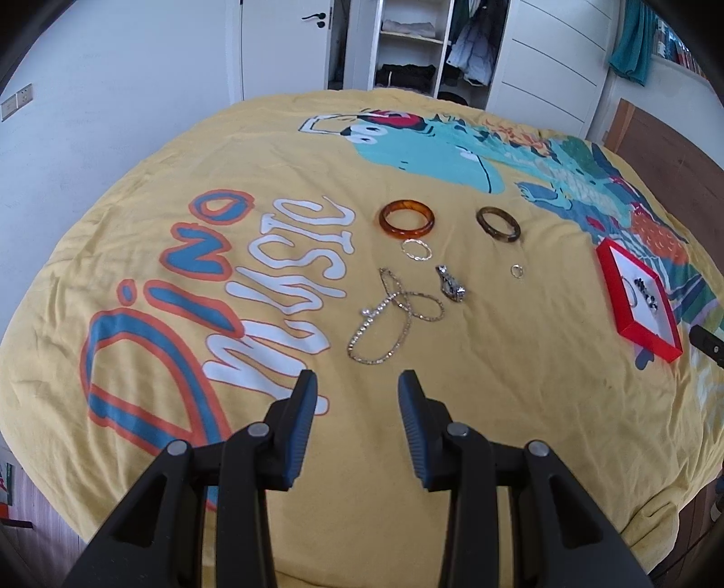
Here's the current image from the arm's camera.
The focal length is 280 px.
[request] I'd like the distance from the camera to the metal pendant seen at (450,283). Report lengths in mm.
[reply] The camera is 303 millimetres from the metal pendant seen at (450,283).
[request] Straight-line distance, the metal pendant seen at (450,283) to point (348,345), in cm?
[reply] roughly 14.4 centimetres
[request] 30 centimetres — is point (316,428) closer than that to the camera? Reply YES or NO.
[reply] YES
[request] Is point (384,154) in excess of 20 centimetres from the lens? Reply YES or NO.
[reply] YES
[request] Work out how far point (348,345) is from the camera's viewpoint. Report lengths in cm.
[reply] I'd say 23.7 centimetres.
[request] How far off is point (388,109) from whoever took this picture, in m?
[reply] Somewhere near 0.733 metres.
